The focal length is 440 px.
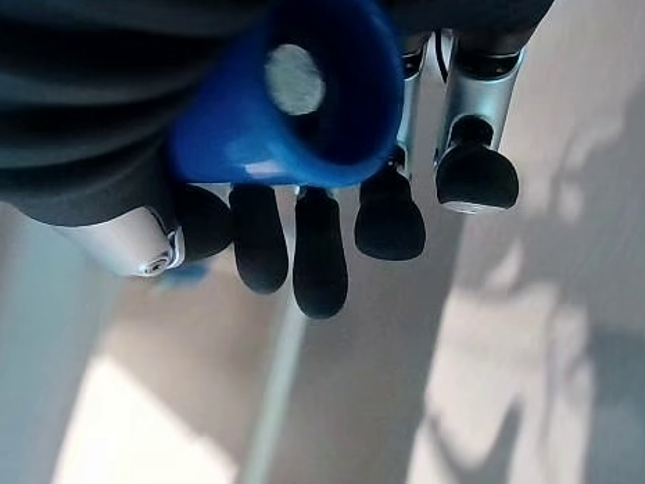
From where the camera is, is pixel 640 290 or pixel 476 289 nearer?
pixel 640 290

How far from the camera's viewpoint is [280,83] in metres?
0.081

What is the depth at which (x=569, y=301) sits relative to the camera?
1.678 feet

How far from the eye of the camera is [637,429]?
1.470 feet

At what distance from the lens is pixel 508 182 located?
126mm

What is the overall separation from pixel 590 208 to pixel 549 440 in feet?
0.904

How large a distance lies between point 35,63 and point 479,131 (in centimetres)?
11.6

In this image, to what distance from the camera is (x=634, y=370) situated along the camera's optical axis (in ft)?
1.508

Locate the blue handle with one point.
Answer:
(291, 86)

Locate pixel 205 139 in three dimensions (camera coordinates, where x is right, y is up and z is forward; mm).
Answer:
(-21, 19, 81)

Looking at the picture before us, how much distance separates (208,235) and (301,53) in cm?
5.7

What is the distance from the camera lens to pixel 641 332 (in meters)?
0.463

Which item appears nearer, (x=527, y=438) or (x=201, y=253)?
(x=201, y=253)

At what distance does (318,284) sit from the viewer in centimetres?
12.9

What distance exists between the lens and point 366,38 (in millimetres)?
79

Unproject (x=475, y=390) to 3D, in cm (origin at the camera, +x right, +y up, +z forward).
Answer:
(19.8, -19.3, 55.8)

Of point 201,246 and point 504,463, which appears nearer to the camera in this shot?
point 201,246

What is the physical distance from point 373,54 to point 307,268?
0.220ft
